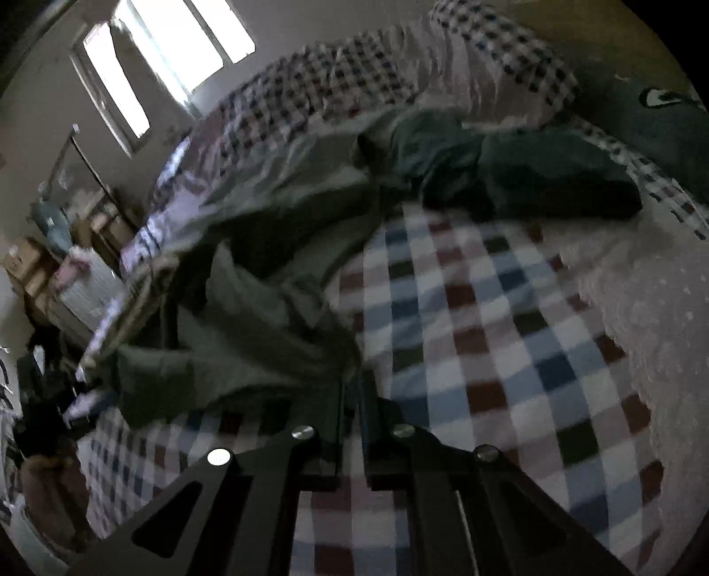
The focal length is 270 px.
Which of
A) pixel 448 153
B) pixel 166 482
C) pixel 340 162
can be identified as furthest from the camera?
pixel 340 162

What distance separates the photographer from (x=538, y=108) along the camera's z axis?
12.83 inches

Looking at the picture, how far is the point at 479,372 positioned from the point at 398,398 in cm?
5.8

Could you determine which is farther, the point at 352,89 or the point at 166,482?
the point at 352,89

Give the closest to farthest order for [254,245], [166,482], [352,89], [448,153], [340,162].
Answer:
[166,482]
[448,153]
[254,245]
[340,162]
[352,89]

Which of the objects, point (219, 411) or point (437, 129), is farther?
point (437, 129)

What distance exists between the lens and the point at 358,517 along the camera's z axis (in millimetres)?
125

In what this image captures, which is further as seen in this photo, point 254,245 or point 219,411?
point 254,245

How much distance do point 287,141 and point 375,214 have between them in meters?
0.409

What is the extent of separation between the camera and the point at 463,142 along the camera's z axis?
25.6 centimetres

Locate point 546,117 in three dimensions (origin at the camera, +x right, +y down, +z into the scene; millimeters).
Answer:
(385, -371, 330)

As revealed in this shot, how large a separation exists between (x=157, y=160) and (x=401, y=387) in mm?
1613

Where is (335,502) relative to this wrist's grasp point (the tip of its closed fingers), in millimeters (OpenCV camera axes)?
(-10, 82, 6)

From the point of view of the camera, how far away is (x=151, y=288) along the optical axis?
1.235 feet

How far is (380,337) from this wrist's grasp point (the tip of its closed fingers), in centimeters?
9.6

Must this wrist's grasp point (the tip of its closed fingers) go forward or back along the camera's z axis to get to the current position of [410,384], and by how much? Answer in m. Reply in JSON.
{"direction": "forward", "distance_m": 0.052}

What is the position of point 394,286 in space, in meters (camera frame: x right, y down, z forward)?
(0.042, -0.019, 0.252)

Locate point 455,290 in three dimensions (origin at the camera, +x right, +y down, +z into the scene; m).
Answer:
(0.090, -0.014, 0.220)

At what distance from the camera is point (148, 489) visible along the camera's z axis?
181 mm

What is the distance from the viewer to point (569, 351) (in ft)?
0.441

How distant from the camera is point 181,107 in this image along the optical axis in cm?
80.5

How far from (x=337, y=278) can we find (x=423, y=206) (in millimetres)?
144

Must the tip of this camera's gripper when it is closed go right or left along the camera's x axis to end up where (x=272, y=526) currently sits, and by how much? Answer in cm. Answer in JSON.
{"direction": "left", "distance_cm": 1.7}

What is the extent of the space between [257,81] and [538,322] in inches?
37.09

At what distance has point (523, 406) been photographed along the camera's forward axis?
5.11 inches

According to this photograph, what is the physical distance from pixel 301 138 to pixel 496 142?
400 millimetres

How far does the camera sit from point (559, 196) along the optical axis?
0.191 metres
